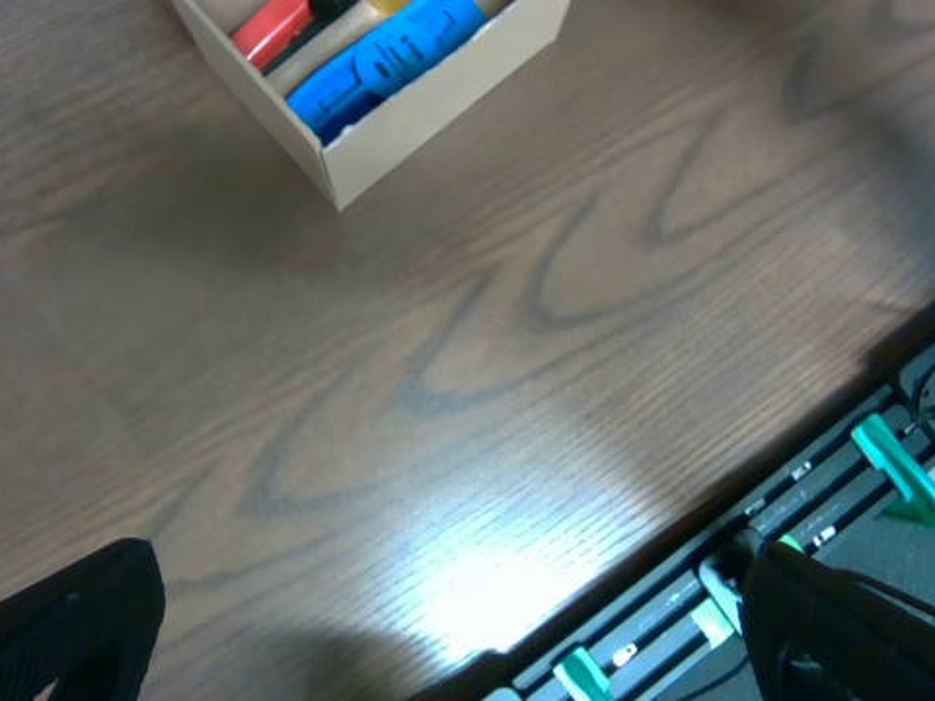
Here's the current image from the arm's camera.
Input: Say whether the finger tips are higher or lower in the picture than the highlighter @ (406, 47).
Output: lower
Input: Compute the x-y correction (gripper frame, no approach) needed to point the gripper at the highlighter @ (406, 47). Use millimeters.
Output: left by 26mm / up by 69mm
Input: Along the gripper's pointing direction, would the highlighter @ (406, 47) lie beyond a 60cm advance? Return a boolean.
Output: false
